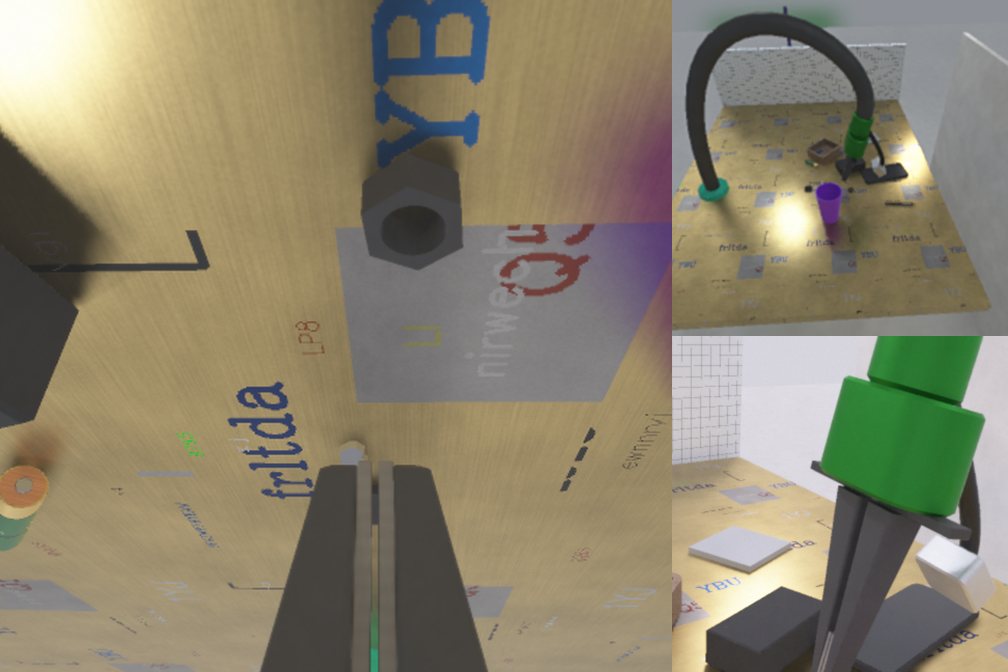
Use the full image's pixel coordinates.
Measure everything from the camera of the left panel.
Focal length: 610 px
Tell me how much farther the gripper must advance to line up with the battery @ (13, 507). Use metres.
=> 0.05 m.
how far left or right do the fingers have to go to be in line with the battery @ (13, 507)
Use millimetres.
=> Left 111 mm.
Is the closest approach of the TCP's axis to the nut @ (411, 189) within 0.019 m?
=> No.
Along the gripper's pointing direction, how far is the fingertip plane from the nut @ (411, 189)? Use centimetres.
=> 3 cm.
